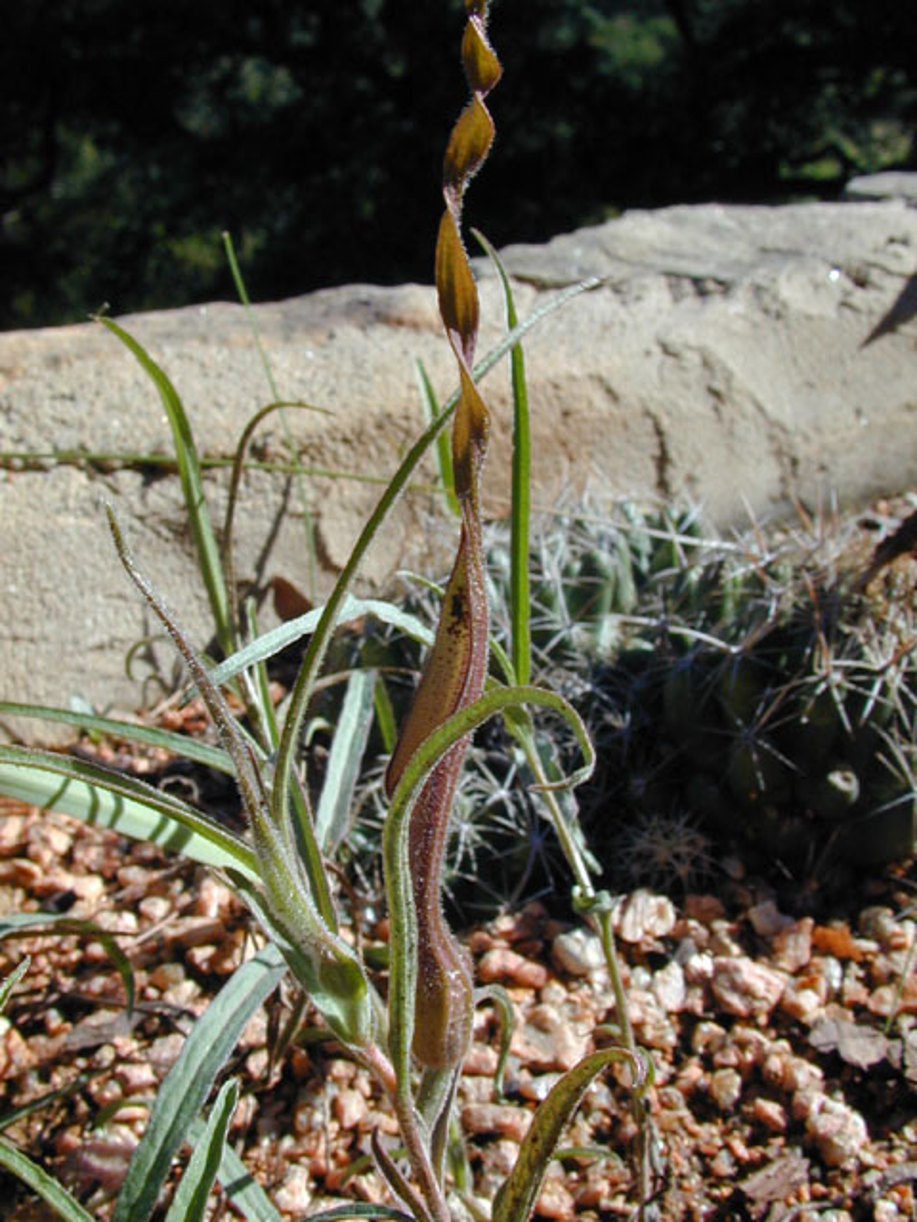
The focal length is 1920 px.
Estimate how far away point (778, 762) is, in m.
0.460
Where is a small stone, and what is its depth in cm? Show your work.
Position in the image: (746, 986)
Opposite edges: (713, 970), (778, 999)
Size in the image = √((778 − 713)² + (999 − 970)²) = 71 px
True size ≈ 1.6 cm
Depth = focal length × true size ÷ size in the image = 1920 × 1.6 ÷ 71 = 43.3 cm
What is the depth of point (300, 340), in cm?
57.2
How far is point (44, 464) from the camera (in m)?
0.525
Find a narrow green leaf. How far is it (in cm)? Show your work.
Position in the image: (367, 541)
Opposite edges: (272, 804), (593, 277)
Size in the image = √((593 − 272)² + (804 − 277)²) = 617 px
True size ≈ 9.8 cm
Depth = focal length × true size ÷ size in the image = 1920 × 9.8 ÷ 617 = 30.5 cm
